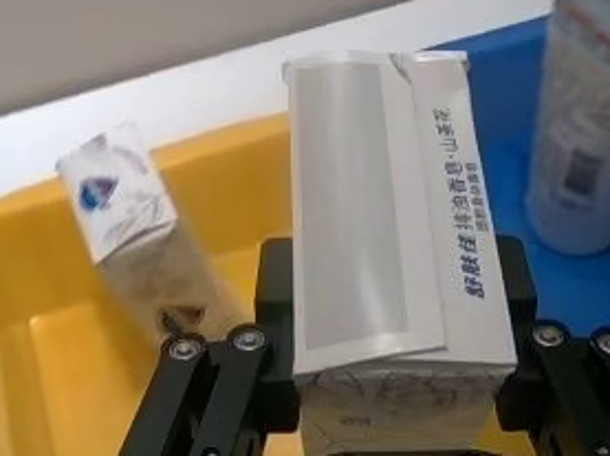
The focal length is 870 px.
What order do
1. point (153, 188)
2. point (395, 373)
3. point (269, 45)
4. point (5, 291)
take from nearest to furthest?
1. point (395, 373)
2. point (153, 188)
3. point (5, 291)
4. point (269, 45)

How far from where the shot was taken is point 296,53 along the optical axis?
0.581 m

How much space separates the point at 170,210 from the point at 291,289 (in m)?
0.179

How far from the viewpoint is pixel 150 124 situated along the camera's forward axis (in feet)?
1.752

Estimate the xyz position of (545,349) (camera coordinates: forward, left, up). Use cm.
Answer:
(15.0, -4.2, -2.1)

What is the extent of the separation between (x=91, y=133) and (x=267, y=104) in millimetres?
109

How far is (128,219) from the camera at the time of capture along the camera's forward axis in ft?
1.091

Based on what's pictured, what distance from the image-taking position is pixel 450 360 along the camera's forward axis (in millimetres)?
144

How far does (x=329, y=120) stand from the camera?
0.160 metres

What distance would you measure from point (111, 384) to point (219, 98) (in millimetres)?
212

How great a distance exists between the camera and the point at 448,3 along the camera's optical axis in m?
0.607

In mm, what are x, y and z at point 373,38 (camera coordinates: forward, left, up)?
(584, -47, 129)

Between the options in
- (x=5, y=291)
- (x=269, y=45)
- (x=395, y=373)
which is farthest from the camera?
(x=269, y=45)

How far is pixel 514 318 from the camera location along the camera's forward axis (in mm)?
155

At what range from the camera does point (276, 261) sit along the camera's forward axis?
0.544 ft

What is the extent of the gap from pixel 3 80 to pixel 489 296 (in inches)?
17.32

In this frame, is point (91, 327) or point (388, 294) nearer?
point (388, 294)

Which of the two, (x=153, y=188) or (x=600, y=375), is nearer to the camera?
(x=600, y=375)

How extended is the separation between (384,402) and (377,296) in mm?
20

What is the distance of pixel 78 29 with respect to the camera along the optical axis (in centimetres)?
52.2

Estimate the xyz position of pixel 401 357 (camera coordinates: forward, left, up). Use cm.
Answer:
(14.3, -1.6, -2.1)

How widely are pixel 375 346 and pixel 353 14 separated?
502mm

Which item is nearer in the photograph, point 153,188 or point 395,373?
point 395,373
